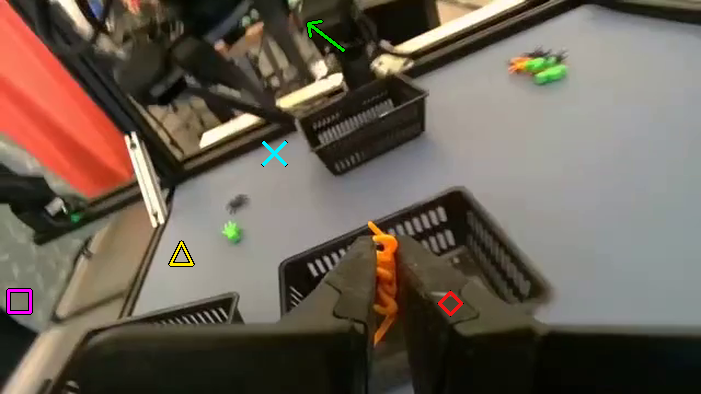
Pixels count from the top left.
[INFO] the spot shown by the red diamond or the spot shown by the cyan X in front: spot shown by the red diamond
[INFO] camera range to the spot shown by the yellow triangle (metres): 0.44
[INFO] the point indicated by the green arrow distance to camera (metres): 0.51
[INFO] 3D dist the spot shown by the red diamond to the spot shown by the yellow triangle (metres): 0.44
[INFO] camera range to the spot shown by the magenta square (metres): 1.72
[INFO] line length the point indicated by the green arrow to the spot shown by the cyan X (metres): 0.20
